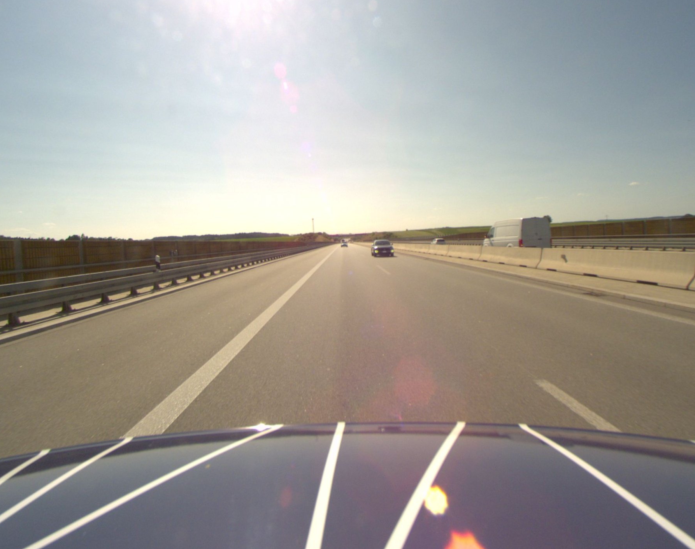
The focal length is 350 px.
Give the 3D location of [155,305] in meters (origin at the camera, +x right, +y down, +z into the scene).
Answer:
(-5.46, 0.86, 10.02)

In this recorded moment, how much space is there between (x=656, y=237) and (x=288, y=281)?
26.8 meters

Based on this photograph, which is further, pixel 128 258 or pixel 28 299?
pixel 128 258

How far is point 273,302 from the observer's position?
395 inches

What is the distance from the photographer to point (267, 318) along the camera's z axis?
793 cm

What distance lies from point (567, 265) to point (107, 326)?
13.5 m

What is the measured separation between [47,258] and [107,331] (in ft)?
12.8

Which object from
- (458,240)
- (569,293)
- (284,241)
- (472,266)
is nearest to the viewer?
(569,293)

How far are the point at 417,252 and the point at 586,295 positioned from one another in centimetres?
2581

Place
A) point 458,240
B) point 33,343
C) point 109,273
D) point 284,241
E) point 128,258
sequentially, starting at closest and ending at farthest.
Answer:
point 33,343
point 109,273
point 128,258
point 284,241
point 458,240

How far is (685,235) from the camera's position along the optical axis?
23.3 meters

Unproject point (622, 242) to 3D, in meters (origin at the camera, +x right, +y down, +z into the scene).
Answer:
(21.96, -2.65, 28.67)

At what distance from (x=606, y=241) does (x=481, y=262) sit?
18354 mm

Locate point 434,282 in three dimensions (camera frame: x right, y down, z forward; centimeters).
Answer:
(317, 25, 1324)

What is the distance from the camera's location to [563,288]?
33.9 feet

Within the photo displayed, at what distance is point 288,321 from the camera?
7578 mm

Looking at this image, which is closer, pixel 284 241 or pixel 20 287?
pixel 20 287

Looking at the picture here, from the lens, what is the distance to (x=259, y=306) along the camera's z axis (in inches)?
368

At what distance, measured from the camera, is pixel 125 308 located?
933 cm

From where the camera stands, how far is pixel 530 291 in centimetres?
1048

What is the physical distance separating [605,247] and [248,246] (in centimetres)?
2887

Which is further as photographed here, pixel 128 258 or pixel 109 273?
pixel 128 258

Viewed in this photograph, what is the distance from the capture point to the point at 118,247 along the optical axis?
39.1ft
